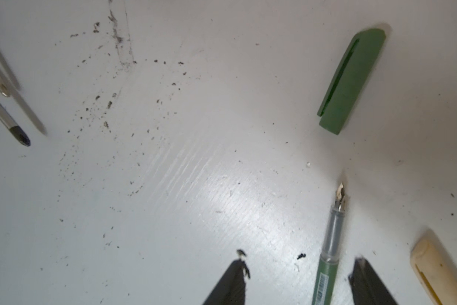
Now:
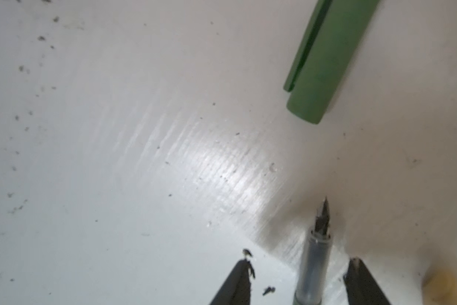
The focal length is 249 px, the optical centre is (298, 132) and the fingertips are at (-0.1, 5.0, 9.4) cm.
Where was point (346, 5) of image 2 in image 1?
[353, 69]
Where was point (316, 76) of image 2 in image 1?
[336, 106]
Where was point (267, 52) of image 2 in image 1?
[307, 93]
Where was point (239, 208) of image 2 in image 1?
[285, 193]
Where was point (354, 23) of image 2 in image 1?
[358, 78]
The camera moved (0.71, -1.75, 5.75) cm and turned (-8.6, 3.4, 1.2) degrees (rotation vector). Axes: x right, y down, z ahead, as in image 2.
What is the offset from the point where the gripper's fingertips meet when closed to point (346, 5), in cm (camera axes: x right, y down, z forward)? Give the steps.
In image 1: (353, 69)
Lens distortion: small
With the camera's turn undone = (353, 69) rotated by (8.6, -3.4, -1.2) degrees = (338, 27)
Shift in y = 27 - 5 = 22 px
Pixels from centre = 27 - 132 = -105 px
Depth = (focal length * move down - pixels from centre * move ahead) / shift = (249 * (-1.75) - (-105) * 5.75) / 22 = (-435.75 - (-603.75)) / 22 = 168 / 22 = 7.6 cm
Right of the camera: about 1.5 cm
Down from the camera: about -3.6 cm
From the fingertips = (right, down, depth) - fingertips = (1.5, -3.6, 7.6) - (-0.1, 5.0, 9.4) = (1.6, -8.6, -1.8) cm
Would the fingertips close on that exact spot? no
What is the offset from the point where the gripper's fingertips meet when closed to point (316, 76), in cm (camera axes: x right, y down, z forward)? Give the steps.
In image 1: (336, 106)
Lens distortion: small
With the camera's turn undone = (336, 106) rotated by (8.6, -3.4, -1.2) degrees = (321, 67)
Shift in y = 67 - 76 = -9 px, too small to triangulate
Depth: about 8.0 cm
Right of the camera = (x - centre x) * depth / focal length = (316 - 298) * 8.0 / 249 = 0.6 cm
Down from the camera = (y - centre y) * depth / focal length = (76 - 132) * 8.0 / 249 = -1.8 cm
From the fingertips = (right, down, depth) - fingertips = (0.6, -1.8, 8.0) - (-0.1, 5.0, 9.4) = (0.7, -6.8, -1.4) cm
Would the fingertips close on that exact spot? no
